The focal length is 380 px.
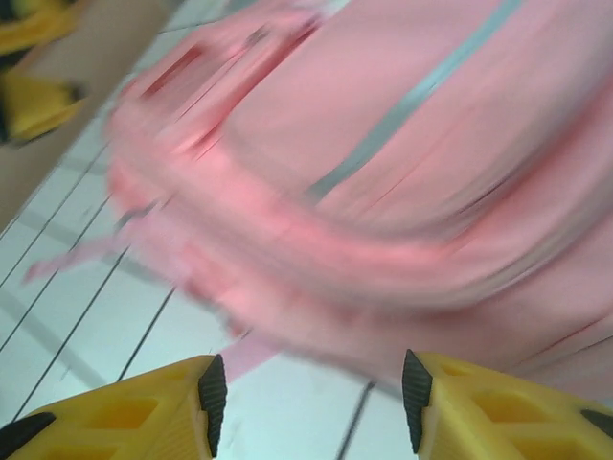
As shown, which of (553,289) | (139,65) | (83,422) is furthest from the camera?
(139,65)

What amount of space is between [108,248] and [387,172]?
36.3 cm

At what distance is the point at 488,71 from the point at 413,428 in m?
0.15

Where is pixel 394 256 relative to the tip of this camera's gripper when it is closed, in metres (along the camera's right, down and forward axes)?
(0.033, -0.025, 0.059)

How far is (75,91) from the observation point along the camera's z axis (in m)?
0.33

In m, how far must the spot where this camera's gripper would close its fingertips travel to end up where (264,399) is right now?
0.17

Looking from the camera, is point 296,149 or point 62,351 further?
point 62,351

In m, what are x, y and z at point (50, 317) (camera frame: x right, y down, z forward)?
(-0.274, 0.090, 0.401)

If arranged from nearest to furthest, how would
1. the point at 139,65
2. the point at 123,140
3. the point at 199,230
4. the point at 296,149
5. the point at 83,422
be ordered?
the point at 83,422
the point at 296,149
the point at 199,230
the point at 123,140
the point at 139,65

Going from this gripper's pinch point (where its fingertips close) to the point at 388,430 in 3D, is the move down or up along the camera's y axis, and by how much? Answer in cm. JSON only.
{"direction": "down", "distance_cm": 7.4}

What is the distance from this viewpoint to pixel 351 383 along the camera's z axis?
0.750 feet

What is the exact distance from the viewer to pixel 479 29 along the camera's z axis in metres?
0.18

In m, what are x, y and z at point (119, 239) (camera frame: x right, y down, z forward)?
(-0.206, 0.006, 0.415)

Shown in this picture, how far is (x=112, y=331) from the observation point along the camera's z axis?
0.35 meters

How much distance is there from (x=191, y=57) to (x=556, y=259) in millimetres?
303

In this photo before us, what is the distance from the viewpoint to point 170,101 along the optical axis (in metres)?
0.27

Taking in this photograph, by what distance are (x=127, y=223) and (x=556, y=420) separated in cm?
29.0

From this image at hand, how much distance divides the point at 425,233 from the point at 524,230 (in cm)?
3.4

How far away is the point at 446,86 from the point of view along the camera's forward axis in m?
0.17

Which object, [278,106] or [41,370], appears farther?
[41,370]

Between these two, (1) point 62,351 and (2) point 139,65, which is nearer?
(1) point 62,351

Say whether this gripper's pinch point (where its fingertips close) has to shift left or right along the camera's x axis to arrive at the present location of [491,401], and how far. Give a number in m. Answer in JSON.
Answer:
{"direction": "right", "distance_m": 0.032}

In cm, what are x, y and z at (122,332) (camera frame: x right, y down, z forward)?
(-16.7, 8.9, 34.1)

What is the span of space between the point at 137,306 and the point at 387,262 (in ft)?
0.91

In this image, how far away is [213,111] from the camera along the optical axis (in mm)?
225

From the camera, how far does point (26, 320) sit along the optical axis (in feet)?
1.38

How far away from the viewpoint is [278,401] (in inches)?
9.59
